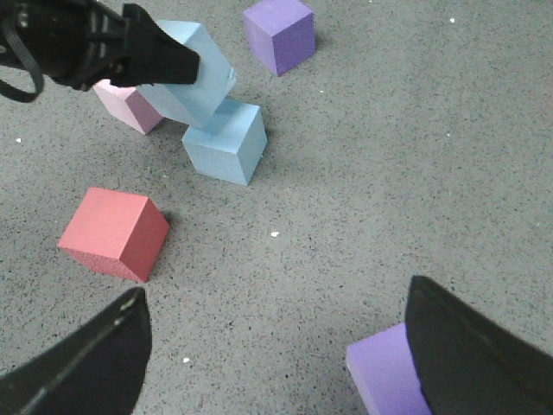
1. Does the textured red cube at (116, 233) measure narrower than 4.7 inches? Reply YES or NO.
YES
2. Across the image, toward the textured red cube at (116, 233), which way does the purple cube at (279, 25) need to go? Left or right?
left
3. Is the blue block at (225, 149) wider than 2 inches in width? Reply YES or NO.
YES
4. For the textured red cube at (116, 233) to end up at the blue block at (225, 149), does it shift right or left?
right
5. If the robot picked up the textured red cube at (116, 233) and carried it over to the purple cube at (279, 25), would it move up or down in the image?
up
6. To head to the blue block at (225, 149), should the purple cube at (279, 25) move down or up in the image?
down
